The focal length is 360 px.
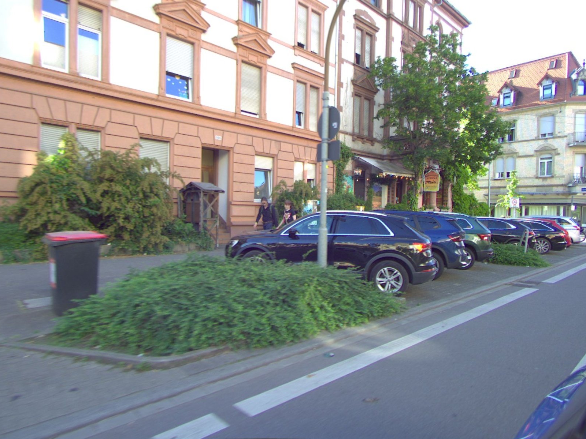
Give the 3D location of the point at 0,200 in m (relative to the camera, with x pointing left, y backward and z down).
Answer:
(7.41, -8.71, -0.47)

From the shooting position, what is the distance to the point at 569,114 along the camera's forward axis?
3675cm

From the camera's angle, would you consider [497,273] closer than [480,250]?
Yes

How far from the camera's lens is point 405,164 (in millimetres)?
18781

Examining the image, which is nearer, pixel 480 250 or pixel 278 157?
pixel 480 250

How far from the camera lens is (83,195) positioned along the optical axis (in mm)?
9223

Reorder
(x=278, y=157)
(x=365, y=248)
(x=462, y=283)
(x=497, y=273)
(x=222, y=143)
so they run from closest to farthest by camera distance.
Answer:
(x=365, y=248) < (x=462, y=283) < (x=497, y=273) < (x=222, y=143) < (x=278, y=157)

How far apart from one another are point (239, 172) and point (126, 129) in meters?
4.58

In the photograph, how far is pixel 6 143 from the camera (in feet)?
29.7

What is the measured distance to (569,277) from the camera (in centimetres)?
1000

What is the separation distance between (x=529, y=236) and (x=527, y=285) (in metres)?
6.37

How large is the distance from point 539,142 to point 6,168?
44.0 metres

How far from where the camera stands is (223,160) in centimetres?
1473

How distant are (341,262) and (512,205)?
117 ft

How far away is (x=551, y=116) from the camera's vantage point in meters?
37.9

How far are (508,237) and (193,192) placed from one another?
11.8 m

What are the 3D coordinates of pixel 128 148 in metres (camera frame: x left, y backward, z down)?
(5.28, -11.27, -2.20)

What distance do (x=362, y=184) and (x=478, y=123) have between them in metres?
6.23

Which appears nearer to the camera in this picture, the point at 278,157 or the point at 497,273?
the point at 497,273

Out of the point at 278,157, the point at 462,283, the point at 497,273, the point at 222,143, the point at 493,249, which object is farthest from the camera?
the point at 278,157

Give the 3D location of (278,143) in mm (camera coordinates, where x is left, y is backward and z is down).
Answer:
(640, -15828, -3212)

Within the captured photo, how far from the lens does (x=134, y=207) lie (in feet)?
31.2

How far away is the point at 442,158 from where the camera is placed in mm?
18757
